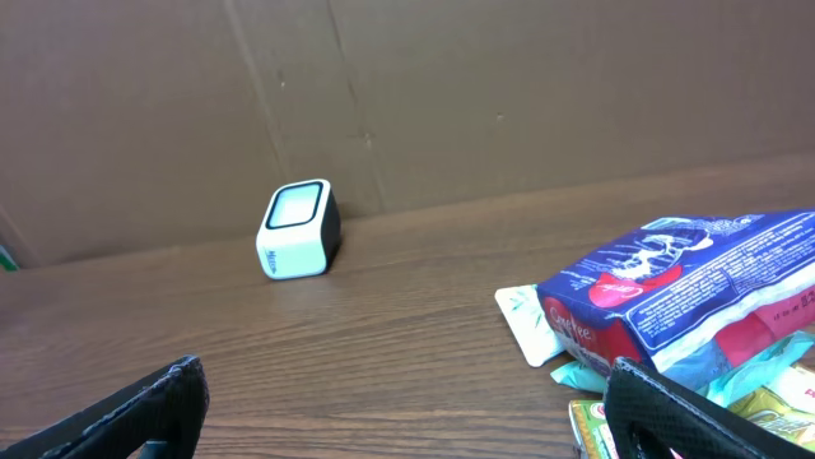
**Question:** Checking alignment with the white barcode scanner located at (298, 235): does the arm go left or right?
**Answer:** Left.

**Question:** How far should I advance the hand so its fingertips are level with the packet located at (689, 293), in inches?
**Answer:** 3.8 in.

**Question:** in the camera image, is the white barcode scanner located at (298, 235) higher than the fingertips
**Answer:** Yes.

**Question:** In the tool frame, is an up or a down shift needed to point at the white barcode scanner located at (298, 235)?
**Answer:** Down.

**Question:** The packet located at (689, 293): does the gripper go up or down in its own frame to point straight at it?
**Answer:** Down.

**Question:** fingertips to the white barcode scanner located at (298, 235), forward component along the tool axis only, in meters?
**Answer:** 0.392 m.

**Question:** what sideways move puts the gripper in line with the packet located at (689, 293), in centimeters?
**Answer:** Right: 13.7 cm.

